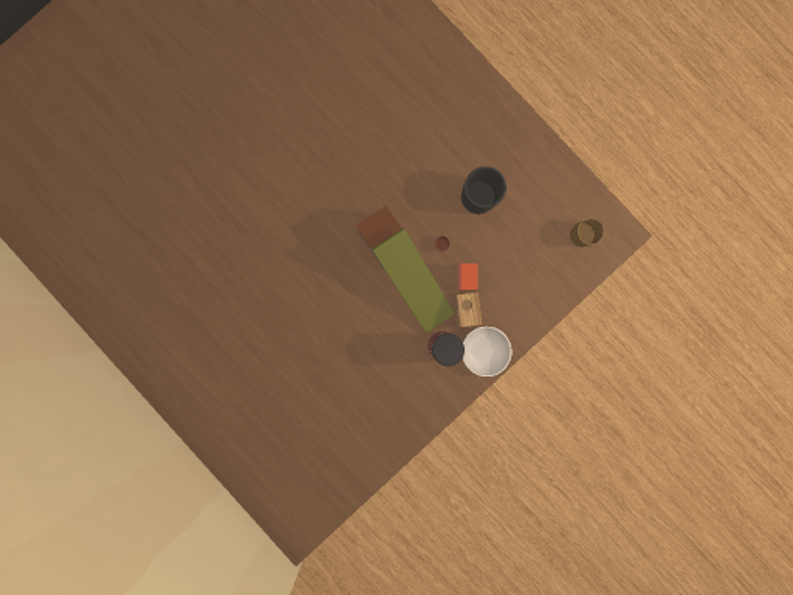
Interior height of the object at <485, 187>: 0.08 m
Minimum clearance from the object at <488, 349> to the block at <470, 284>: 0.08 m
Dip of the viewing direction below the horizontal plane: 88 degrees
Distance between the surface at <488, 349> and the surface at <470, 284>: 0.16 m
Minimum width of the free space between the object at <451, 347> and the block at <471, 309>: 0.02 m
